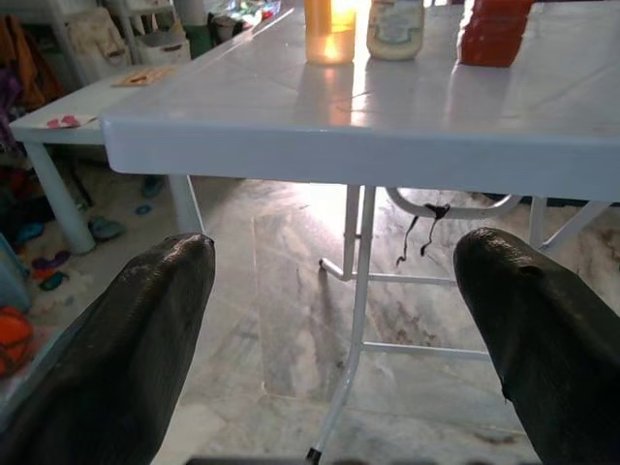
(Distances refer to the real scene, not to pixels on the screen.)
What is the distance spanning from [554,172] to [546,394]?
0.741ft

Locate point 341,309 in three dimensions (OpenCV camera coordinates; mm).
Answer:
(81, 217, 1123)

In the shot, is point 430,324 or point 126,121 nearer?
point 126,121

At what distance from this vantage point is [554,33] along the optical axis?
0.506m

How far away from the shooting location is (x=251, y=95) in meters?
0.330

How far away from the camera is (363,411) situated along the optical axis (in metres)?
0.887

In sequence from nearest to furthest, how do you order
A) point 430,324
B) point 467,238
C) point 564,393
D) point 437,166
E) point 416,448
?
point 564,393 < point 467,238 < point 437,166 < point 416,448 < point 430,324

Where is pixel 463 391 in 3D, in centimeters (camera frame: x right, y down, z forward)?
(35.2, 37.1, 92.2)

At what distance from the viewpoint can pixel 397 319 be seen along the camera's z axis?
1085mm

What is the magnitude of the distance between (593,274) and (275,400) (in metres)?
1.062

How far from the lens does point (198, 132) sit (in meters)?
0.281

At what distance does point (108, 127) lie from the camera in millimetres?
284

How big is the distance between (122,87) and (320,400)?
1.201 m

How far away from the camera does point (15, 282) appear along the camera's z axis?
1.069m

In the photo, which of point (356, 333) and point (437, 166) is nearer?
point (437, 166)

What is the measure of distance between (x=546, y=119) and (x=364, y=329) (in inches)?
33.68

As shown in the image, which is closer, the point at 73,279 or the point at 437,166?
the point at 437,166

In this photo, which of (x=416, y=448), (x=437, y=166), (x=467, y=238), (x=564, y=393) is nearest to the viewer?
(x=564, y=393)

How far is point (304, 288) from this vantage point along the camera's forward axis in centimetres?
119.0

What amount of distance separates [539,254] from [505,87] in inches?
11.86

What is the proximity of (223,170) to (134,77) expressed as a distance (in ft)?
4.660

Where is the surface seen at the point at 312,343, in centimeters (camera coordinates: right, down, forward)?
(-0.1, 28.9, 103.3)

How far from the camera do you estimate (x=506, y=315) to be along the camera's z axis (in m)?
0.079
